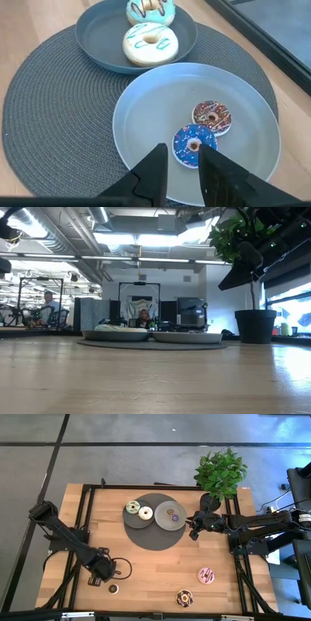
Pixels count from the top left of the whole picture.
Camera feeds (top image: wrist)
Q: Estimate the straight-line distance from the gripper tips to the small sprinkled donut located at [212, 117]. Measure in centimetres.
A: 17.0
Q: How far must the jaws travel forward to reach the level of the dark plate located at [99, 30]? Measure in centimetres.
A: 30.3
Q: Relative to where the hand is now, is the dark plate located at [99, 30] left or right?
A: left
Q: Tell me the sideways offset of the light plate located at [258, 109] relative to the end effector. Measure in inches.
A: right: 4.4
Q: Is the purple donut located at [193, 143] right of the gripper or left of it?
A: right
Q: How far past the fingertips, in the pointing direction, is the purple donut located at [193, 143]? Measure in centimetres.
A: 12.1
